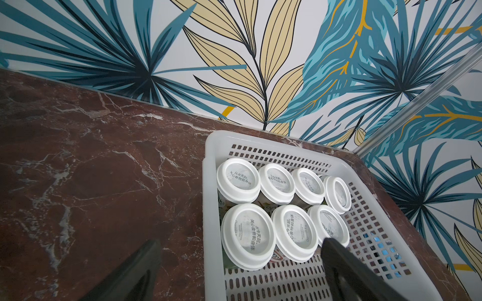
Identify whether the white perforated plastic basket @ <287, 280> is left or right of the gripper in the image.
right

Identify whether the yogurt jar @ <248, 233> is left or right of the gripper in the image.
right

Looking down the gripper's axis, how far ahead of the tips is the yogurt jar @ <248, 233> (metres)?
0.082 metres

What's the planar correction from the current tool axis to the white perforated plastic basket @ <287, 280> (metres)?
right by 0.073 metres, down by 0.205 metres

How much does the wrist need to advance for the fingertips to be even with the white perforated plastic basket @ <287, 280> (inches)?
3.5 inches

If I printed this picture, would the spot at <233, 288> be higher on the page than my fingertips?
no

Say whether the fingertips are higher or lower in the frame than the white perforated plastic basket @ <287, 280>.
higher

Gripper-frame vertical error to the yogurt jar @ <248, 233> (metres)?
down by 0.095 metres

